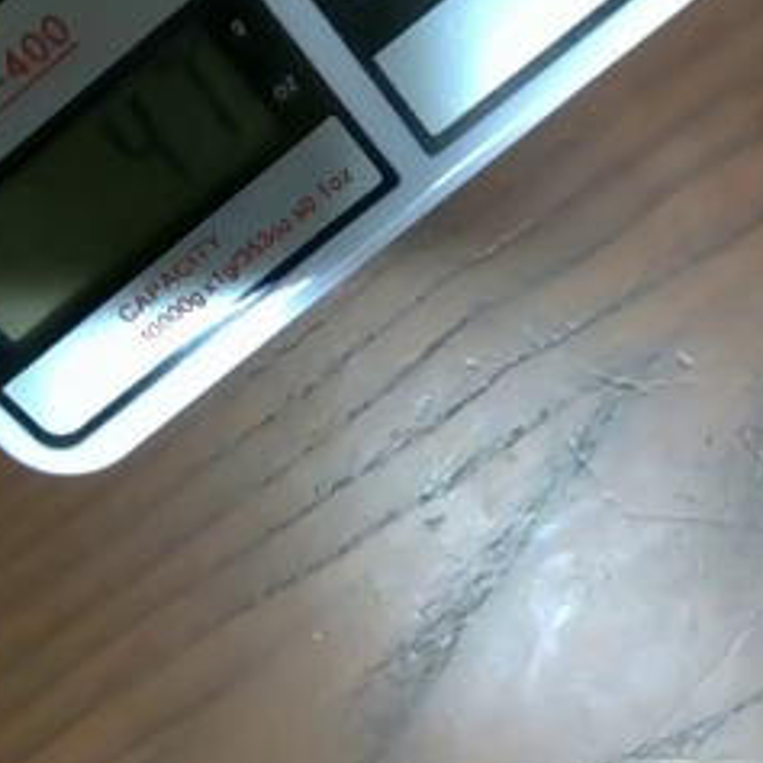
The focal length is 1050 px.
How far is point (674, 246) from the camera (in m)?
0.179
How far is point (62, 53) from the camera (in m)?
0.142
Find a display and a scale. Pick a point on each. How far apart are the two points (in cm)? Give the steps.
Display: at (159, 149), depth ≈ 14.9 cm
Scale: at (88, 49), depth ≈ 14.3 cm
Offset across the image ≈ 1.5 cm
Depth offset = 14.9 - 14.3 = 0.6 cm
Straight-line distance = √(offset across the image² + depth offset²) = √(1.5² + 0.6²) = 1.6 cm
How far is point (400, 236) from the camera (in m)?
0.174
